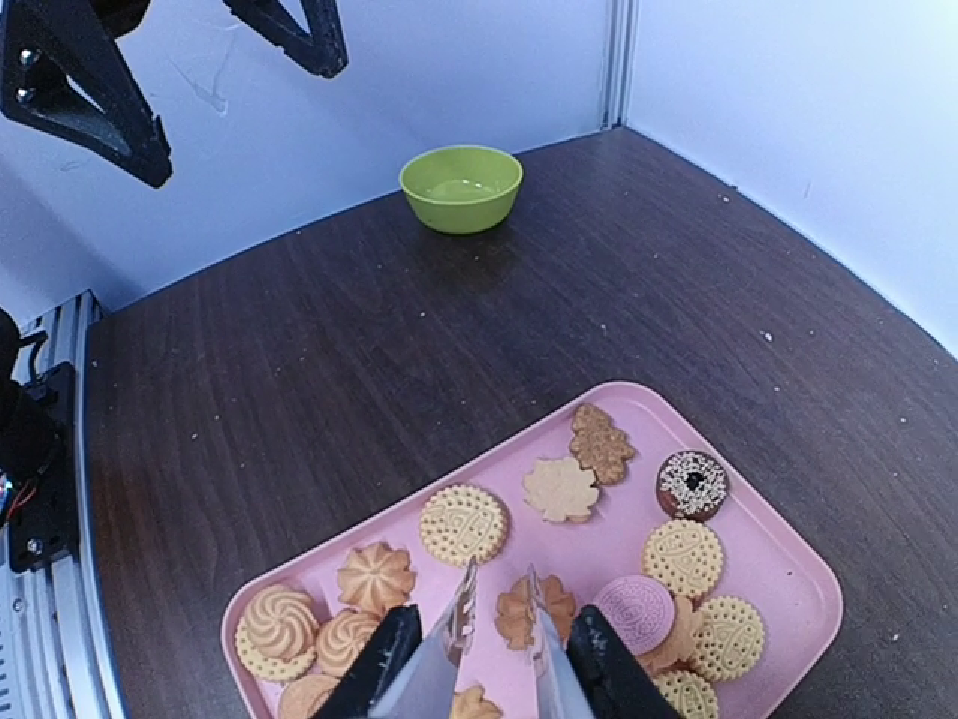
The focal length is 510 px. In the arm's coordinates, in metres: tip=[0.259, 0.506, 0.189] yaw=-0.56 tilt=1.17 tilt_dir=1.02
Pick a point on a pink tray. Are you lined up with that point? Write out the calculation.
Pink tray: at (773, 569)
Spot straight below the gripper: (501, 697)
Error right in the image ≈ 0.161 m
Error up in the image ≈ 0.055 m
Image right, in the arm's axes = (cos(yaw), sin(yaw)) = (cos(-0.56), sin(-0.56)) = (0.847, -0.531)
Image up, in the arm's axes = (-sin(yaw), cos(yaw)) = (0.531, 0.847)
Move = error right · image right + error up · image up = 0.161 · (0.847, -0.531) + 0.055 · (0.531, 0.847) = (0.166, -0.039) m
Target = tip + move = (0.259, 0.506) + (0.166, -0.039) = (0.425, 0.467) m
Distance to move = √(0.166² + (-0.039)²) = 0.171 m
Lined up (within 0.02 m)? 0.171 ≥ 0.02, so no
